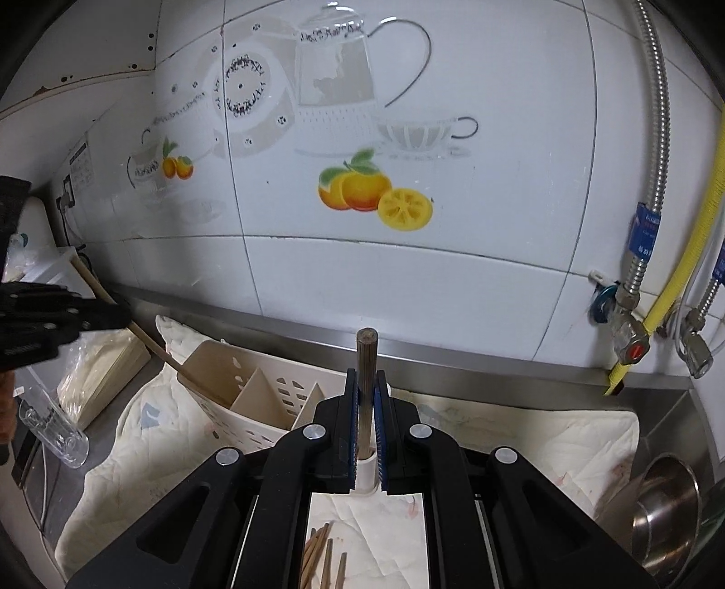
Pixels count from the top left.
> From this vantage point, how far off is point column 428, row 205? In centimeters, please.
20.9
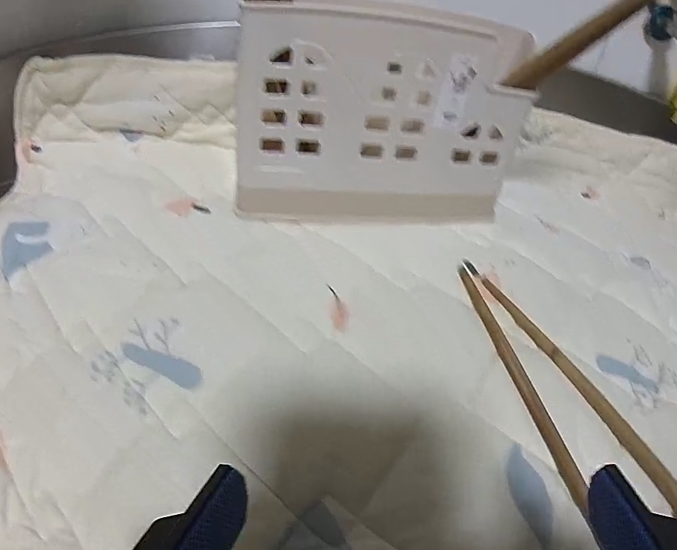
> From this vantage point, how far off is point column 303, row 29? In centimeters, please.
22.6
